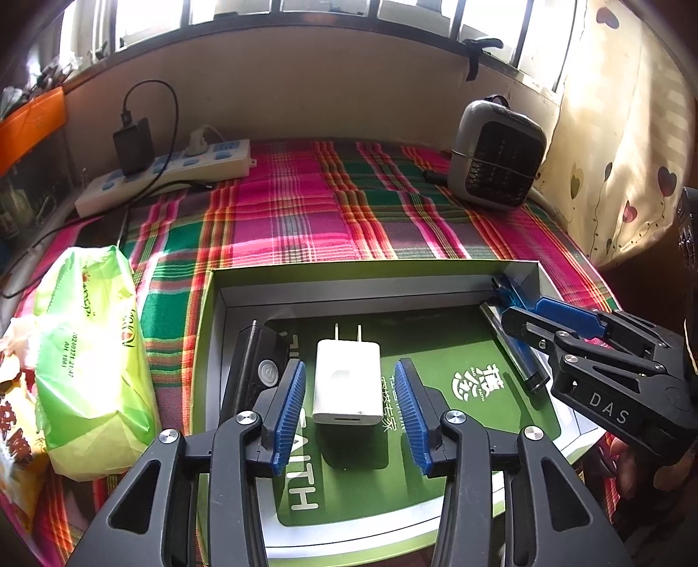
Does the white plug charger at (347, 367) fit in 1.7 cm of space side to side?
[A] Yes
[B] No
[B]
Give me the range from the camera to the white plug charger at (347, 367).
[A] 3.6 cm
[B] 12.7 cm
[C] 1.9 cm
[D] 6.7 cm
[B]
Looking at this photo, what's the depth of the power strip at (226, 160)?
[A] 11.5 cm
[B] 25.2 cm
[B]
